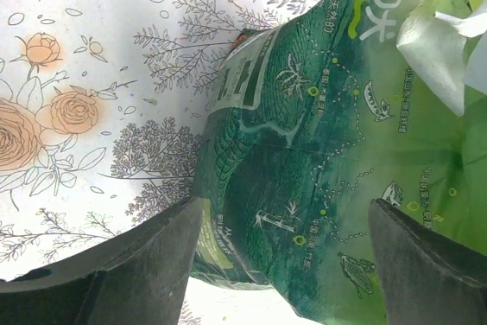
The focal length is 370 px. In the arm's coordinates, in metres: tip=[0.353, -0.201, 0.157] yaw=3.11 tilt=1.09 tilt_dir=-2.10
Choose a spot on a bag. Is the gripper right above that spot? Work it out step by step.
Bag: at (328, 117)
Where the gripper would land: (145, 185)
Offset right in the picture ≈ 0.053 m
Offset up in the picture ≈ 0.041 m
Picture right, in the arm's axes = (cos(yaw), sin(yaw)) = (cos(3.11), sin(3.11)) = (-1.000, 0.032)
Picture up, in the arm's axes = (-sin(yaw), cos(yaw)) = (-0.032, -1.000)
Move = offset right × picture right + offset up × picture up = 0.053 × (-1.000, 0.032) + 0.041 × (-0.032, -1.000) = (-0.054, -0.039) m
Target = tip + move = (0.353, -0.201) + (-0.054, -0.039) = (0.299, -0.240) m
Length of the move = √((-0.054)² + (-0.039)²) = 0.067 m
Lined up (within 0.02 m)? 0.067 ≥ 0.02, so no
